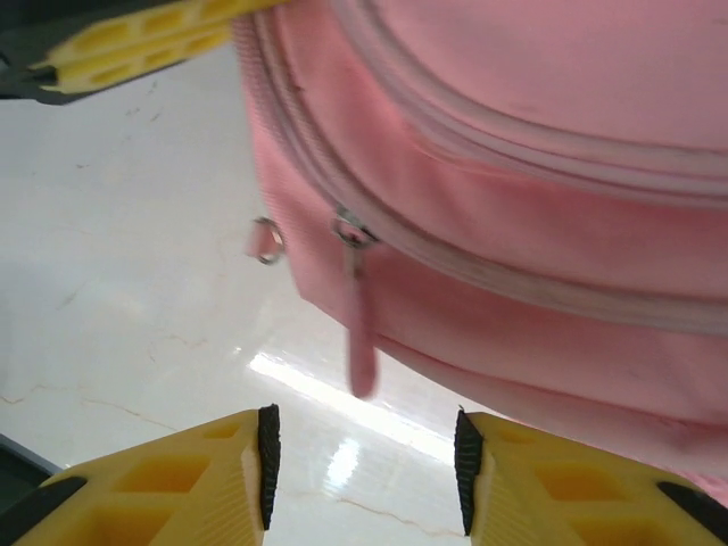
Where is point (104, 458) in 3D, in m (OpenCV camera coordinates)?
(-0.041, 0.029, 0.070)

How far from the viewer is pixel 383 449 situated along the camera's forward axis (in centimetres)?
21.6

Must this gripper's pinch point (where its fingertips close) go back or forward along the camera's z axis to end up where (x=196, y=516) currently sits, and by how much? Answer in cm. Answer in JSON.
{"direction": "back", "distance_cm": 3.8}

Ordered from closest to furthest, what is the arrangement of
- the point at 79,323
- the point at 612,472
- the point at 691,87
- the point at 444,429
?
the point at 612,472 → the point at 691,87 → the point at 444,429 → the point at 79,323

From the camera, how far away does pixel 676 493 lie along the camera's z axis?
6.1 cm

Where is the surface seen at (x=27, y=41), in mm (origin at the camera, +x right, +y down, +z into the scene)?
(-48, -33, 63)

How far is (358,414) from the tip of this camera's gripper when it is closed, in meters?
0.129

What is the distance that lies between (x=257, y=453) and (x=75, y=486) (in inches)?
1.08

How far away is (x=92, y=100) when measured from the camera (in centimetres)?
24.1

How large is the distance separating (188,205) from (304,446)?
13.7 centimetres

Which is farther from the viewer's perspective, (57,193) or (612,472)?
(57,193)

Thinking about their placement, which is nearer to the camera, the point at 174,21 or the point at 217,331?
the point at 174,21

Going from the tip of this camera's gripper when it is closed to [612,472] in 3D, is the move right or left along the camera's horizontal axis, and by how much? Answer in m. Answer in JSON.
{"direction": "right", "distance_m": 0.036}

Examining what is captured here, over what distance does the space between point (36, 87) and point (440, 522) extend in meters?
0.224

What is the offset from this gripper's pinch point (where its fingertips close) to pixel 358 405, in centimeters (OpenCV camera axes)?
(-0.3, 3.1, 12.4)

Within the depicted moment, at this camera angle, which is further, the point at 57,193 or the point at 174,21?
the point at 57,193

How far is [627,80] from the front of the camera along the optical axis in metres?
0.092

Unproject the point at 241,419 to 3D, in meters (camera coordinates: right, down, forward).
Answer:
(-0.023, 0.028, 0.085)

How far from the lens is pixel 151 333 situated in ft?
0.792

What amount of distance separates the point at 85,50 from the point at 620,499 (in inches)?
3.99

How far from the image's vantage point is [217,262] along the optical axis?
0.755ft

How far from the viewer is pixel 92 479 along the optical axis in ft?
0.209

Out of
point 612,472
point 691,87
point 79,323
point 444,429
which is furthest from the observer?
point 79,323

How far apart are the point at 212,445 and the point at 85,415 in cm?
23.2

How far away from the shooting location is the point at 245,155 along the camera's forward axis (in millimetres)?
223

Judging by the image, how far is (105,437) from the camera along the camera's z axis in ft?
0.830

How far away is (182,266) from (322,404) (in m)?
0.102
